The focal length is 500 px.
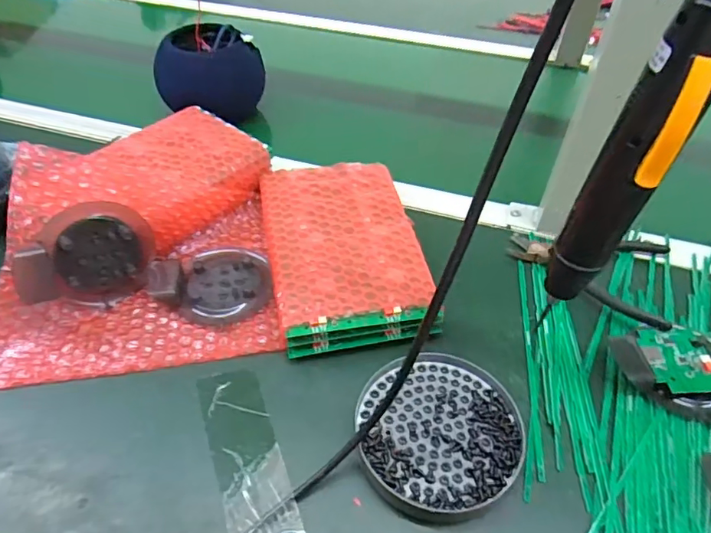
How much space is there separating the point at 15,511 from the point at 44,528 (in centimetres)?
2.5

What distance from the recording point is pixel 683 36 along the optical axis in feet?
0.702

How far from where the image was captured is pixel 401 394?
37.3 centimetres

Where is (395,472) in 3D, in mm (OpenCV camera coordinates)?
(26, 135, 330)

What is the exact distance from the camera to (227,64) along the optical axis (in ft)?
2.073

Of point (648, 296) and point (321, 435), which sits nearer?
point (321, 435)

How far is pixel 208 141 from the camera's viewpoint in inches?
20.43

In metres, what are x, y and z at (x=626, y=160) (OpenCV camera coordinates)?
(0.139, -0.054, 0.258)

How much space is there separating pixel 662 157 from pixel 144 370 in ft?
1.211

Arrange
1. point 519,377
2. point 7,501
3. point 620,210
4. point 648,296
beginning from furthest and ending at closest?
point 648,296
point 519,377
point 7,501
point 620,210

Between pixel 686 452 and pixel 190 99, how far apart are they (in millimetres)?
632

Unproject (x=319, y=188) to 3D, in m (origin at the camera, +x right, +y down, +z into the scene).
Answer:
(-0.036, -0.077, 0.499)

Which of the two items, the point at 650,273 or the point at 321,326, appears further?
the point at 650,273

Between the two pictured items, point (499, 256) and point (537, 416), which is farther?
point (499, 256)

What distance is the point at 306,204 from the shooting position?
0.479m

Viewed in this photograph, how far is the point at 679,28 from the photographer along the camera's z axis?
0.216m

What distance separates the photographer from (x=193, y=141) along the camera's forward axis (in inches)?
20.47

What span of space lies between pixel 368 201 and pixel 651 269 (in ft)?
0.934

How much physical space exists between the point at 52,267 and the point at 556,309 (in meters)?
0.416

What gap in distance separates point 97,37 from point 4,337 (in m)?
1.047

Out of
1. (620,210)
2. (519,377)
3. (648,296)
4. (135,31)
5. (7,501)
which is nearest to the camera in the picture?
(620,210)

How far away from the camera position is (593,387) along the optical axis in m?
0.393

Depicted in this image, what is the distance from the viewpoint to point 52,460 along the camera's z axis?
342 millimetres
